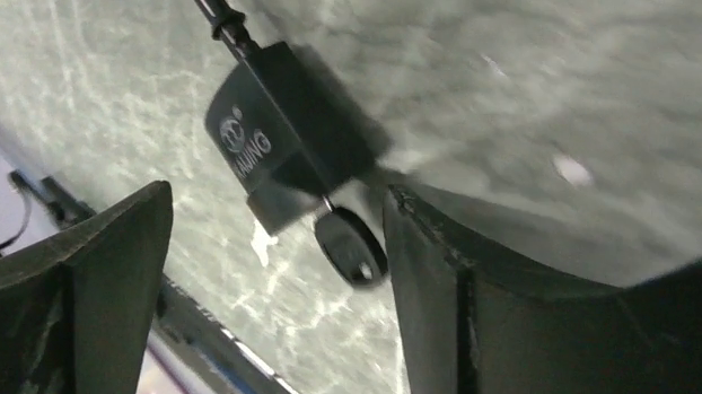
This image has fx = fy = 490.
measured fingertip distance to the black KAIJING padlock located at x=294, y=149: 1.6 centimetres
